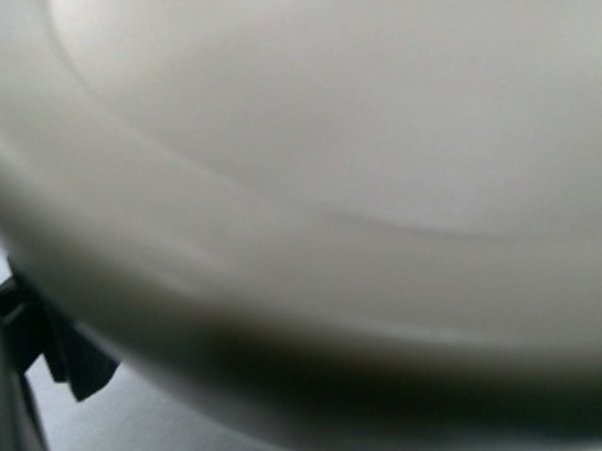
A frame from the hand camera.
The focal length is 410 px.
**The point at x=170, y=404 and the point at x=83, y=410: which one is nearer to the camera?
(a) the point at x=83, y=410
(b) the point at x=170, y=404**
b

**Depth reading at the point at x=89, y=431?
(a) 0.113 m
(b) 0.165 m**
a

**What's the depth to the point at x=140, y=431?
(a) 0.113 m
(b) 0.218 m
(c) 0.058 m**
a

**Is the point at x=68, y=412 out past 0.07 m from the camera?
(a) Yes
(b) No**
a

